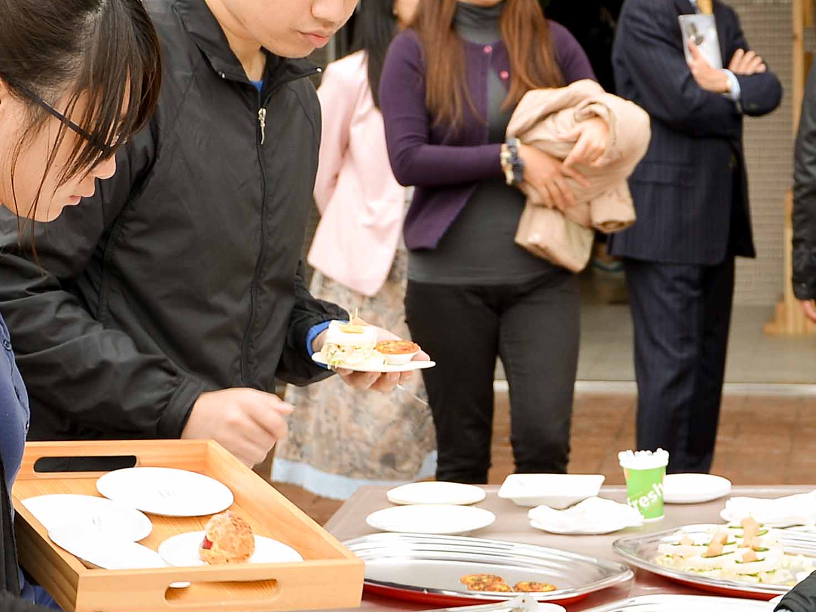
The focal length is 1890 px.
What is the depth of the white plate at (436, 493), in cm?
363.7
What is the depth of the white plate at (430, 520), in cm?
340.6
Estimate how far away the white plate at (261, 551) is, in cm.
218.8
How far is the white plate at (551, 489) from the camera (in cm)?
366.0
